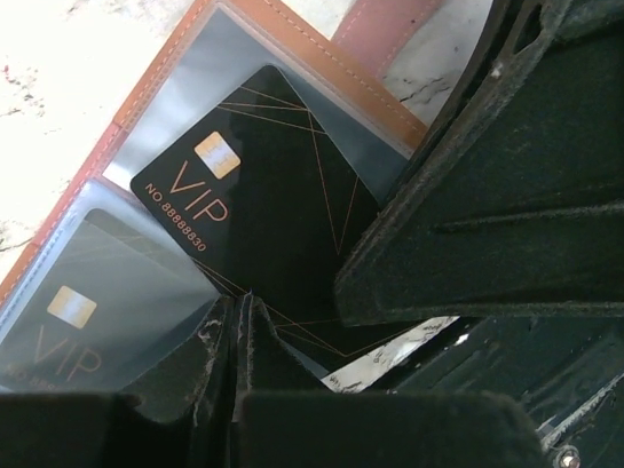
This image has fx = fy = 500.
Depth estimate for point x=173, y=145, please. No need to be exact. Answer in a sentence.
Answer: It's roughly 15 cm from the lens.
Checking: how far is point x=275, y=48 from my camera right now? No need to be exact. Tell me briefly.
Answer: Depth: 16 cm.
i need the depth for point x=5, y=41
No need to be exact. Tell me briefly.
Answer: Close to 13 cm.
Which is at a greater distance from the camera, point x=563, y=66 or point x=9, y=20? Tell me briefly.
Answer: Farther: point x=9, y=20
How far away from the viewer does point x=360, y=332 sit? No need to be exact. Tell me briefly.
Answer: 17 cm.
